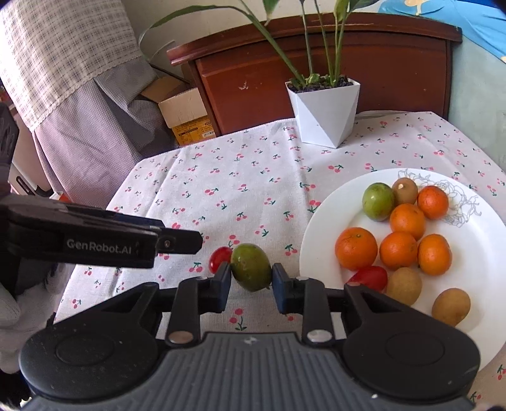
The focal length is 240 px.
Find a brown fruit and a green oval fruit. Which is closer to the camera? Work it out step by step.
Brown fruit: pixel (404, 189), depth ≈ 16.8 cm
Green oval fruit: pixel (250, 264), depth ≈ 13.4 cm
Depths: 13.4 < 16.8
Closer: green oval fruit
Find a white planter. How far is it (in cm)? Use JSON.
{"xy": [324, 113], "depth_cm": 25.8}
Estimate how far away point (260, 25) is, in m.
0.236
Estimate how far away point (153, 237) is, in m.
0.114
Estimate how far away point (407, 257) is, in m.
0.132
